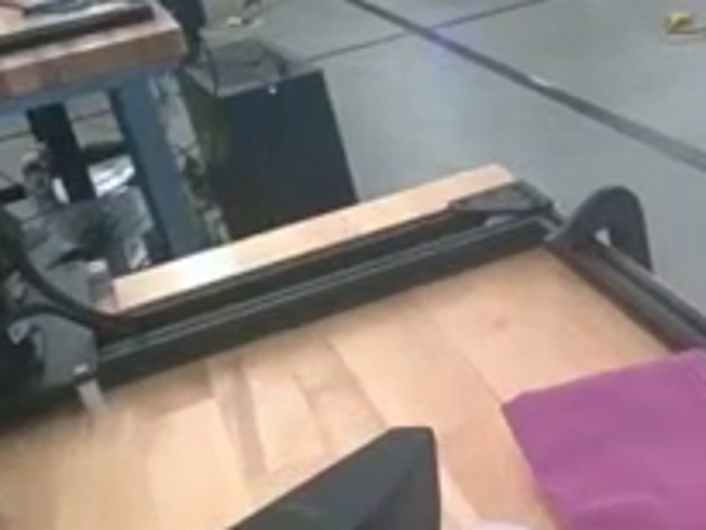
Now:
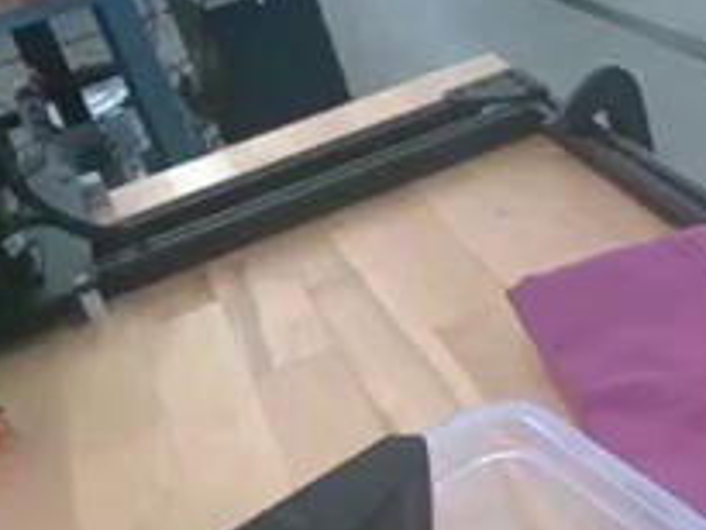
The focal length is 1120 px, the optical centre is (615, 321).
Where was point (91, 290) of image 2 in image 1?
[89, 381]
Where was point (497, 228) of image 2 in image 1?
[495, 341]
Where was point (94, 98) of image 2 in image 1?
[100, 175]
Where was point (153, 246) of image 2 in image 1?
[154, 339]
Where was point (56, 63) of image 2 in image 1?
[66, 140]
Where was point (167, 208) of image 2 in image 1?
[170, 301]
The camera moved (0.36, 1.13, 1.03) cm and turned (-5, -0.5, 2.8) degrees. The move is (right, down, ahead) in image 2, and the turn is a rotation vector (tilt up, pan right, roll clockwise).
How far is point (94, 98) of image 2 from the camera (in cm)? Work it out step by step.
In image 1: (100, 175)
Lens distortion: small
Without the rotation = (100, 175) rotated by (5, 0.5, -2.8) degrees = (96, 101)
Parallax in y = 101 − 98 = 3 px, too small to triangulate
Depth ≈ 302.8 cm
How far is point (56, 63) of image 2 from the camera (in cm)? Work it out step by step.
In image 1: (66, 140)
Lens distortion: small
Without the rotation = (66, 140) rotated by (5, 0.5, -2.8) degrees = (58, 66)
Parallax in y = 66 − 63 = 3 px, too small to triangulate
Depth ≈ 284.6 cm
